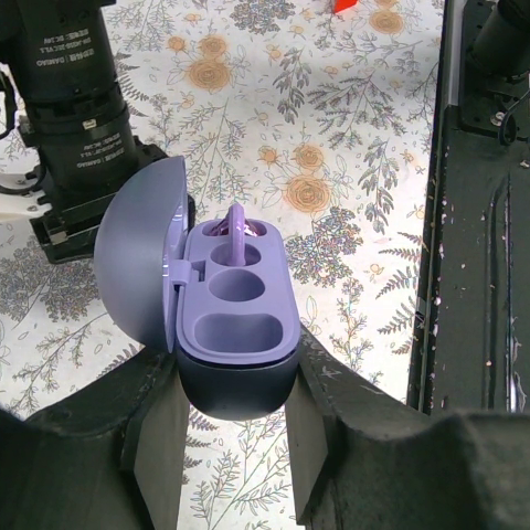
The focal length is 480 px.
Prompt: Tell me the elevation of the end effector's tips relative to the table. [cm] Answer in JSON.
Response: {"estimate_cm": 21.7}

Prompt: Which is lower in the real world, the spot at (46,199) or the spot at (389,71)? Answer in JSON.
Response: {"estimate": "spot at (389,71)"}

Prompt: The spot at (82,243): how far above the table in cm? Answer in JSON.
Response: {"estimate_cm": 9.5}

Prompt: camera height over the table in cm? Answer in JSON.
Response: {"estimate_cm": 36.0}

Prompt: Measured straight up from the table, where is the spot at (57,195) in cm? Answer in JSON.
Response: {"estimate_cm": 11.2}

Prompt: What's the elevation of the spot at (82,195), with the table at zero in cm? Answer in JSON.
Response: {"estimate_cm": 11.2}

